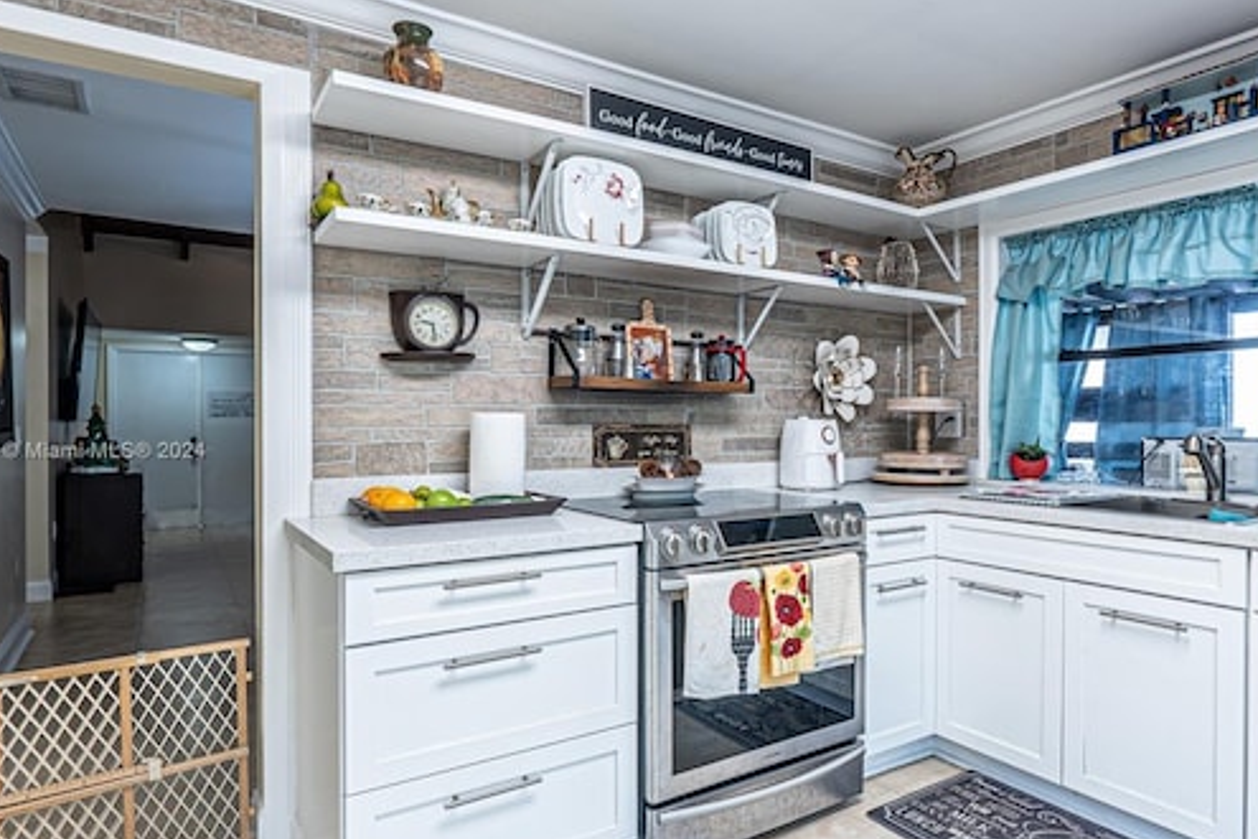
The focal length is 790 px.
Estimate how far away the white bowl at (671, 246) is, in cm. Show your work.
Edges: (642, 241), (710, 253)
True span ≈ 22.2 cm
Span in pixels = √((710 − 642)² + (253 − 241)²) = 69 px
Depth = focal length × true span ÷ span in pixels = 790 × 22.2 ÷ 69 = 254.2 cm
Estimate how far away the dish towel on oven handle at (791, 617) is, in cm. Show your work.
Edges: (788, 562), (788, 684)
True span ≈ 34.1 cm
Span in pixels = 684 − 562 = 122 px
Depth = focal length × true span ÷ span in pixels = 790 × 34.1 ÷ 122 = 220.8 cm
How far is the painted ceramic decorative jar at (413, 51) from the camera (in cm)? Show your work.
Edges: (413, 20), (413, 87)
True span ≈ 18.0 cm
Span in pixels = 87 − 20 = 67 px
Depth = focal length × true span ÷ span in pixels = 790 × 18.0 ÷ 67 = 212.2 cm
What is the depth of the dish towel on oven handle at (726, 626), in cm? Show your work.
Edges: (722, 571), (720, 698)
True span ≈ 33.9 cm
Span in pixels = √((722 − 720)² + (698 − 571)²) = 127 px
Depth = focal length × true span ÷ span in pixels = 790 × 33.9 ÷ 127 = 210.9 cm
